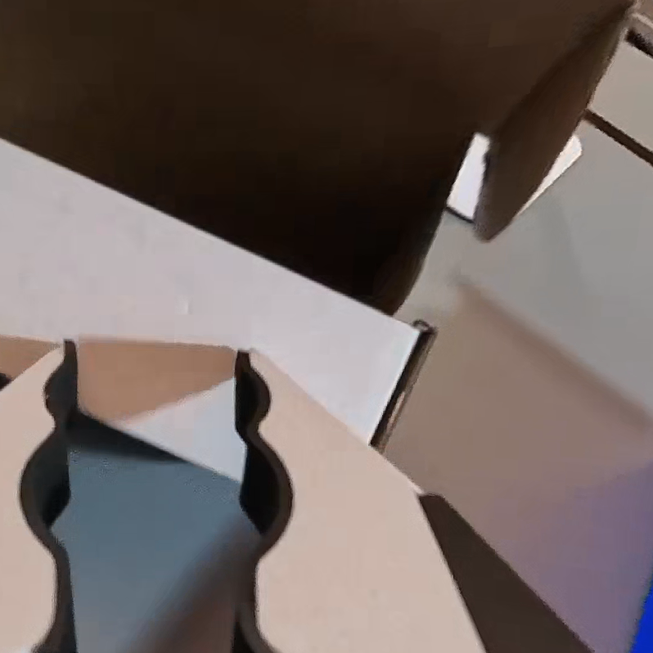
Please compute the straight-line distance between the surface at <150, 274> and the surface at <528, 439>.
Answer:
Close to 234 mm.
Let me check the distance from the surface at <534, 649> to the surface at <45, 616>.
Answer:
It comes to 53 mm.
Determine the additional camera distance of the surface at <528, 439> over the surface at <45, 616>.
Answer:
266 mm, approximately.
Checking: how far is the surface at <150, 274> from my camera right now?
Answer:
That's 144 mm.
